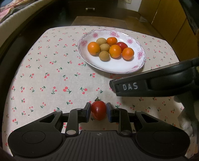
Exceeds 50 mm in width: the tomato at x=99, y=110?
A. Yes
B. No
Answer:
B.
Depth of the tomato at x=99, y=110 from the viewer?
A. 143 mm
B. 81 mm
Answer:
A.
